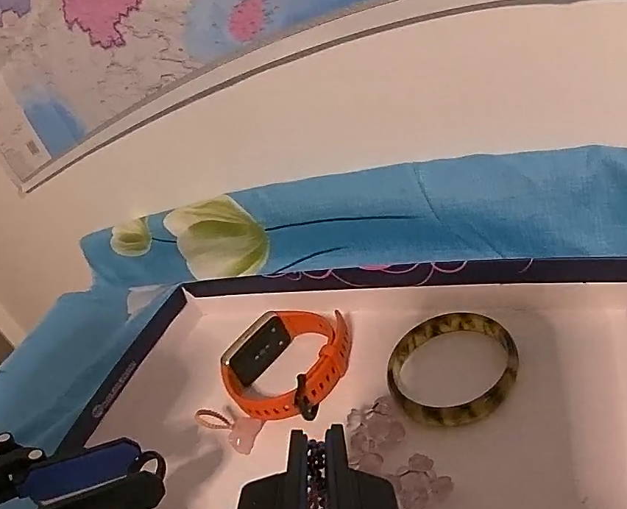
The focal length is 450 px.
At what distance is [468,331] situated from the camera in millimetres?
213

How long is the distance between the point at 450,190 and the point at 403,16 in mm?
113

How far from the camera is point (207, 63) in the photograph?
12.67 inches

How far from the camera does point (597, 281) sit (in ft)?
0.592

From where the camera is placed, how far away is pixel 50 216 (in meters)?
0.601

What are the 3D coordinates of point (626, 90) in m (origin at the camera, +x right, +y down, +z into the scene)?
(0.173, -0.101, 0.199)

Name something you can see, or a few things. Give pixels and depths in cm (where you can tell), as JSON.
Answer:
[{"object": "pink charm", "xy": [236, 430], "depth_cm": 21.3}, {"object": "orange watch", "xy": [288, 368]}, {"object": "clear crystal bracelet", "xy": [383, 441]}, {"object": "mottled bangle", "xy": [453, 371]}, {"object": "purple beaded bracelet", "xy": [321, 507]}]

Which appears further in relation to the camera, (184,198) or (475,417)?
(184,198)

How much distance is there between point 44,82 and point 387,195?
0.396 m

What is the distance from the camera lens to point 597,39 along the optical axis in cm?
19.1

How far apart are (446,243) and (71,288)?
69.5cm

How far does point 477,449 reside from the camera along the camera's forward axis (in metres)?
0.160

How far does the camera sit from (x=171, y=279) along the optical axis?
472 millimetres

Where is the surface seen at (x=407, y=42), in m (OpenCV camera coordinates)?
(0.056, -0.131, 0.250)

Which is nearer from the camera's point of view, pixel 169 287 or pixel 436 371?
pixel 436 371

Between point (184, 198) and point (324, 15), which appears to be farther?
point (184, 198)

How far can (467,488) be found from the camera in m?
0.148

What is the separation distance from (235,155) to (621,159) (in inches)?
11.30
